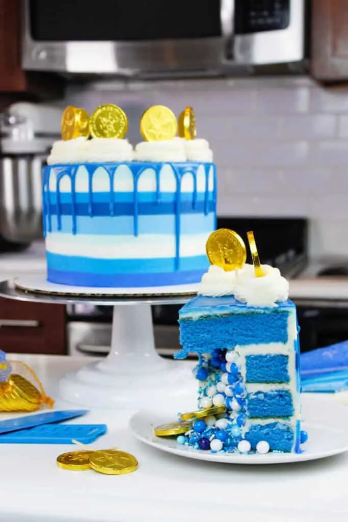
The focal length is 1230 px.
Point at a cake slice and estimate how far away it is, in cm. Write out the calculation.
Location: (245, 362)
Endpoints: (236, 270), (253, 449)
Apparent span = √((253 - 236)² + (449 - 270)²) = 180 px
Physical span ≈ 14.0 cm
Depth = focal length × physical span / apparent span = 1230 × 14.0 / 180 = 95.7 cm
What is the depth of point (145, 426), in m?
0.999
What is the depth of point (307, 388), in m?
1.191
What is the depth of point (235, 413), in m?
0.970
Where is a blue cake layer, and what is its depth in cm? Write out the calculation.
Location: (230, 324)
Endpoints: (180, 328), (287, 320)
Apparent span = √((287 - 180)² + (328 - 320)²) = 107 px
Physical span ≈ 8.4 cm
Depth = focal length × physical span / apparent span = 1230 × 8.4 / 107 = 96.6 cm
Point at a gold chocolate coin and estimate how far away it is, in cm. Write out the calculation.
Location: (112, 462)
Endpoints: (89, 460), (137, 464)
Apparent span = √((137 - 89)² + (464 - 460)²) = 48 px
Physical span ≈ 3.7 cm
Depth = focal length × physical span / apparent span = 1230 × 3.7 / 48 = 94.8 cm
